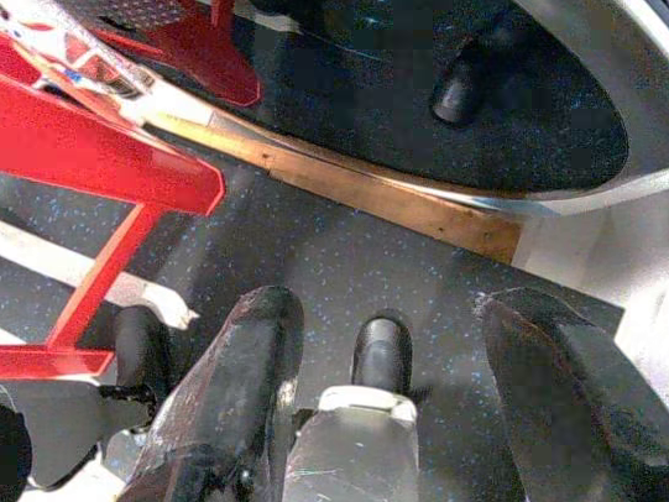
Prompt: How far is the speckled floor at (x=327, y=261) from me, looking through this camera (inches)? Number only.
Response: 26.1

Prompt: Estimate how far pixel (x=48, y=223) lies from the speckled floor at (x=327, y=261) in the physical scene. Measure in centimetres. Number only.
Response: 41.8

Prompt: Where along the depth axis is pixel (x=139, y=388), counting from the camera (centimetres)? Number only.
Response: 59.1

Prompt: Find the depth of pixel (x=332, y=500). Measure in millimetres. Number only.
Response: 190

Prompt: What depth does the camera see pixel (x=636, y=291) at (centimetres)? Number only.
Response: 64.8

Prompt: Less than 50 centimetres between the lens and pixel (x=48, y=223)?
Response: no

